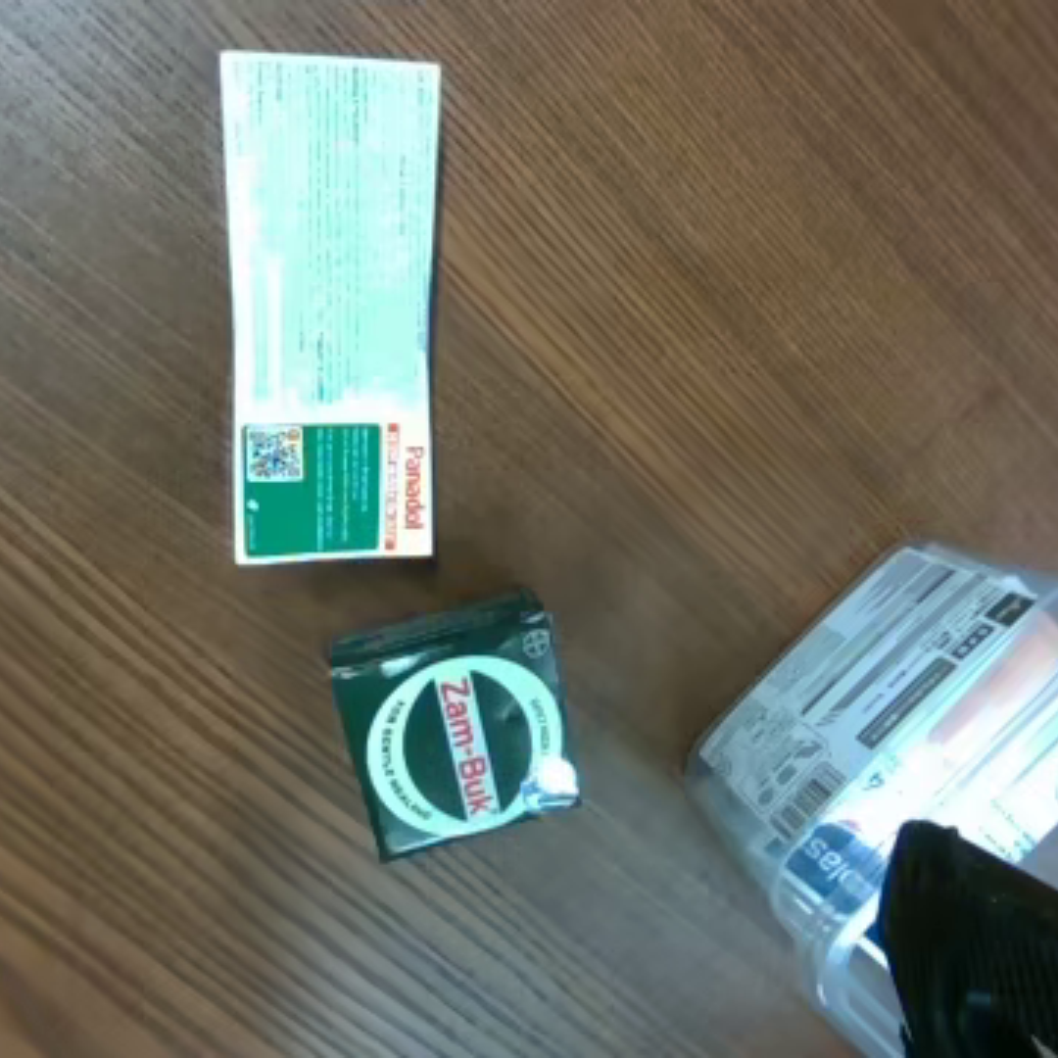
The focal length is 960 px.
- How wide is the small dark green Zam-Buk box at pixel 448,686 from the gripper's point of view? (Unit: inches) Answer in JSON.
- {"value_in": 2.4}
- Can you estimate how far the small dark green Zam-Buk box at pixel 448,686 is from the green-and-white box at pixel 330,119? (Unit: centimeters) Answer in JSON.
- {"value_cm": 14.5}
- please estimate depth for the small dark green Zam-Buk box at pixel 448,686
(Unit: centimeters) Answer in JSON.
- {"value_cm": 25.8}
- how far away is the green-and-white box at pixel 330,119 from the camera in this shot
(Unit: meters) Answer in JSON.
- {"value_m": 0.219}
